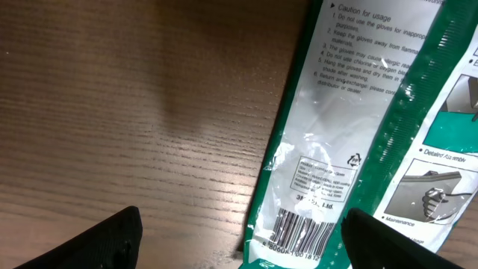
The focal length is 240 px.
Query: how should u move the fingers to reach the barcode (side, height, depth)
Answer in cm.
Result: right: 4.0; down: 5.6; forward: 4.2
